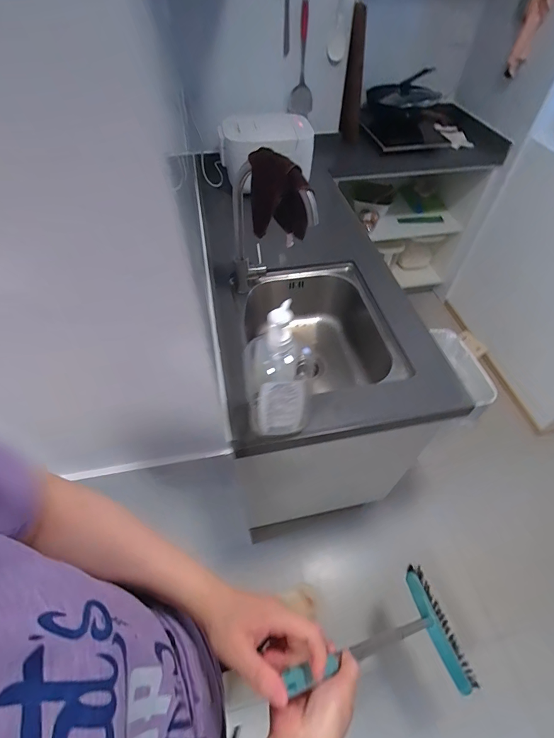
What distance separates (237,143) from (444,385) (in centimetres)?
106.0

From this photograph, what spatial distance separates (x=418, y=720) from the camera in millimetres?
1196

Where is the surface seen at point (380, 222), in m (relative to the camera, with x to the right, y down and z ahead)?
(0.557, -0.790, 1.893)

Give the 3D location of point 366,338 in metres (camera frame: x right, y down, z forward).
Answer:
(0.321, -0.110, 1.270)

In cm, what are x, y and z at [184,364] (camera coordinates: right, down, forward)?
(-18.2, -0.8, 69.0)

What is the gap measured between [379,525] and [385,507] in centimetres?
8.0

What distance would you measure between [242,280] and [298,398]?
546mm

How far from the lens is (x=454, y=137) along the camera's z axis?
1658mm

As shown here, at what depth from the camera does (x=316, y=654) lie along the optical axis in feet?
1.095

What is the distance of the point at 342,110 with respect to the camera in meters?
1.503

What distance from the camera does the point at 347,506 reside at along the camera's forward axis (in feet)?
4.614

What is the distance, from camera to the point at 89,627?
0.216m

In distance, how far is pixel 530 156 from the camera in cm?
155.6

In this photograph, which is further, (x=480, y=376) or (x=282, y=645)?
(x=480, y=376)

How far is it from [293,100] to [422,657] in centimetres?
220.6

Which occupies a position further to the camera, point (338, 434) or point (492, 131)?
point (492, 131)

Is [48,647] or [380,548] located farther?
[380,548]

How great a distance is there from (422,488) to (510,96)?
168.4 cm

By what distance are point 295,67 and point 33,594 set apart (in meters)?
1.699

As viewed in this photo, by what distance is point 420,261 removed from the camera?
214.9 centimetres

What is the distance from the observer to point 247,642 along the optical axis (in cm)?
34.4

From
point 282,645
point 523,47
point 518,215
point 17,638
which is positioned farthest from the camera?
point 518,215

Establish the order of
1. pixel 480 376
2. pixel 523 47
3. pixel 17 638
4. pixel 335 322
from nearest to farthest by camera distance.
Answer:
pixel 17 638 < pixel 480 376 < pixel 335 322 < pixel 523 47
